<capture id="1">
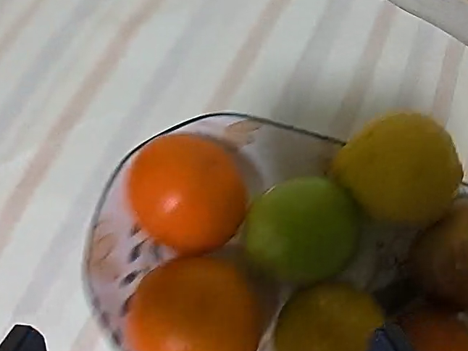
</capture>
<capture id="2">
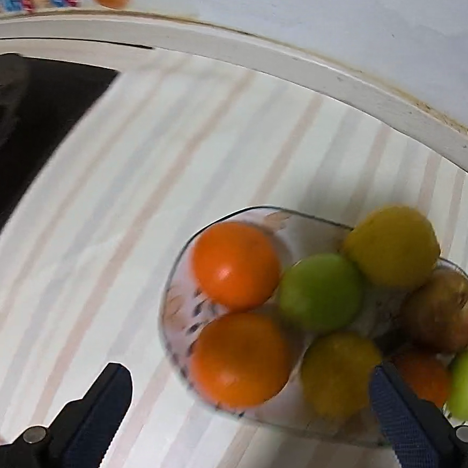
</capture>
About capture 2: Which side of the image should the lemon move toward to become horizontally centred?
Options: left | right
left
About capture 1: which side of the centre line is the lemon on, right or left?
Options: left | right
right
